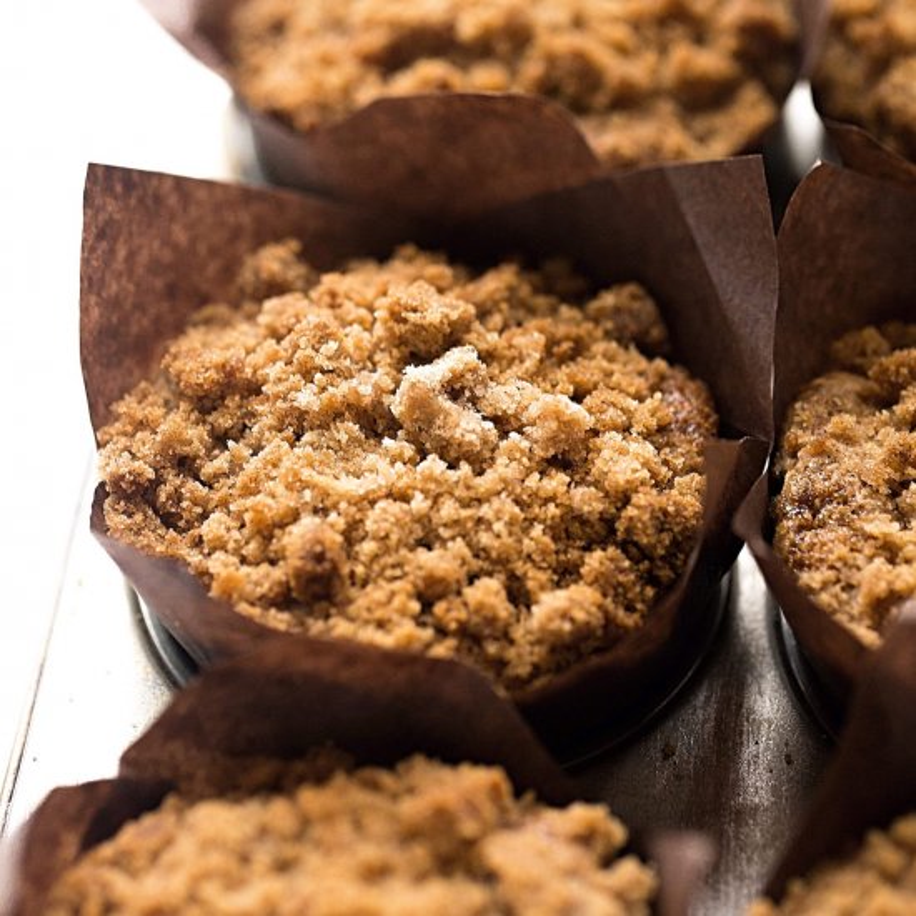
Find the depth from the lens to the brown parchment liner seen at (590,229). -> About 25.7 cm
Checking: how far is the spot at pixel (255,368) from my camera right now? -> About 24.2 cm
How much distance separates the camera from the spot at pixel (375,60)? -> About 27.6 cm
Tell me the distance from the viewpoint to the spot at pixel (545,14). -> About 27.5 cm
